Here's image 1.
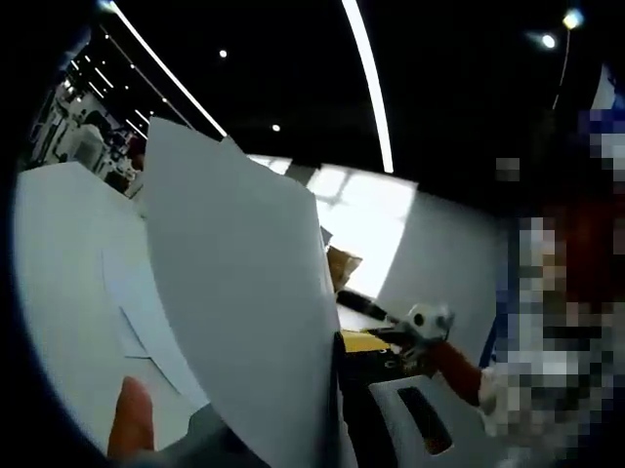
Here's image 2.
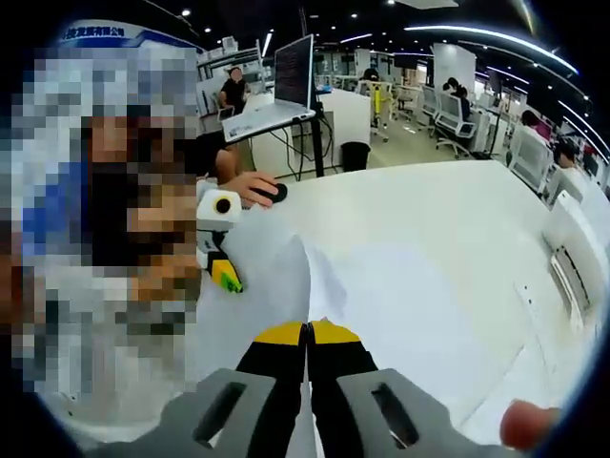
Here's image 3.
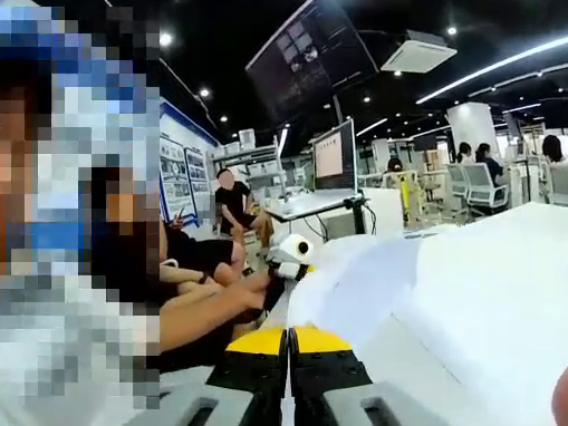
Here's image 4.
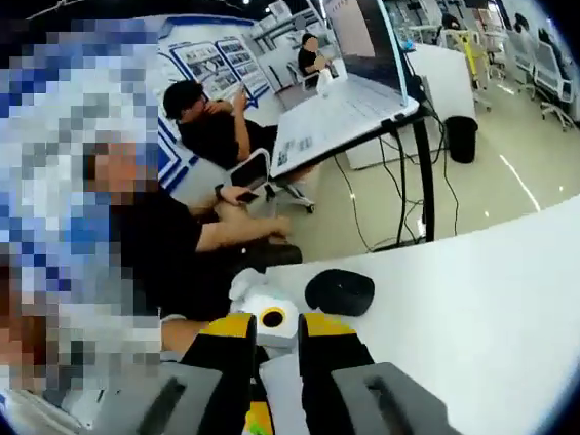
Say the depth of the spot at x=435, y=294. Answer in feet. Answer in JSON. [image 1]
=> {"result_ft": 6.7}
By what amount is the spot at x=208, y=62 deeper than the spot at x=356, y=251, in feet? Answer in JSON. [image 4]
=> {"result_ft": 2.7}
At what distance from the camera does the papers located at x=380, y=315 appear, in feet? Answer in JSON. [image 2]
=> {"result_ft": 0.8}
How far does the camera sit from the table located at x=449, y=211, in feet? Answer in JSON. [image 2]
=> {"result_ft": 1.2}
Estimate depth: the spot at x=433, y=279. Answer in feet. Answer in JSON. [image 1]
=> {"result_ft": 7.0}
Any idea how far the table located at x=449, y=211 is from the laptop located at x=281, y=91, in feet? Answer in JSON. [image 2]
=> {"result_ft": 2.2}
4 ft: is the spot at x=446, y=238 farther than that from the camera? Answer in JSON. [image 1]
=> {"result": true}
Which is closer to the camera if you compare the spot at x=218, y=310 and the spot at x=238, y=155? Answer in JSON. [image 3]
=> {"result": "spot at x=218, y=310"}
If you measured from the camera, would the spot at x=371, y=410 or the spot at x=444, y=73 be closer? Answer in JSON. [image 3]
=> {"result": "spot at x=371, y=410"}
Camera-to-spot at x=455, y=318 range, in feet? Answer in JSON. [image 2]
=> {"result_ft": 0.7}
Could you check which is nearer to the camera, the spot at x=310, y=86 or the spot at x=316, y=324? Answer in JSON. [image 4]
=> {"result": "spot at x=316, y=324"}
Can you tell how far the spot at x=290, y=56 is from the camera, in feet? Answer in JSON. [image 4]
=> {"result_ft": 10.2}
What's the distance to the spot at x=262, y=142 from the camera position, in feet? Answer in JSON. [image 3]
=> {"result_ft": 16.0}
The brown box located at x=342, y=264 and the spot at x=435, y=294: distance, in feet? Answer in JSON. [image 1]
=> {"result_ft": 3.9}
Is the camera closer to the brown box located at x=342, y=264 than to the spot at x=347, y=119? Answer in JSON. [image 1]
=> {"result": true}
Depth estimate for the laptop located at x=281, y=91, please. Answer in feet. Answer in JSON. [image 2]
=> {"result_ft": 2.0}
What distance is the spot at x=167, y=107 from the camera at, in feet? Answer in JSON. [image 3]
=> {"result_ft": 9.1}
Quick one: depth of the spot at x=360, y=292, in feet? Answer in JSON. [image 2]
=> {"result_ft": 0.9}
